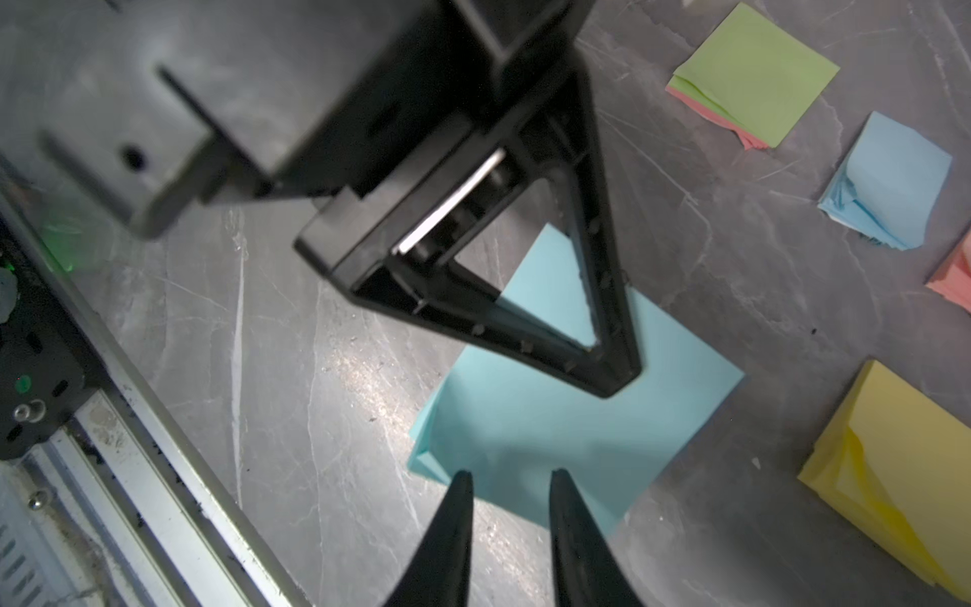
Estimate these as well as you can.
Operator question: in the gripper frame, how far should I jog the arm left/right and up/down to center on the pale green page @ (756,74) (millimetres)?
Right by 160mm, up by 109mm
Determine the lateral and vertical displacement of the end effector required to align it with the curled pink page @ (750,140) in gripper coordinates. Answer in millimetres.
Right by 152mm, up by 74mm
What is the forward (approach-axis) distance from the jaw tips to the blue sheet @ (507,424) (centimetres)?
1.6cm
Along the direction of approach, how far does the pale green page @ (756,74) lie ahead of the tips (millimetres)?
191mm
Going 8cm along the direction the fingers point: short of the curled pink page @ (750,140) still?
Yes
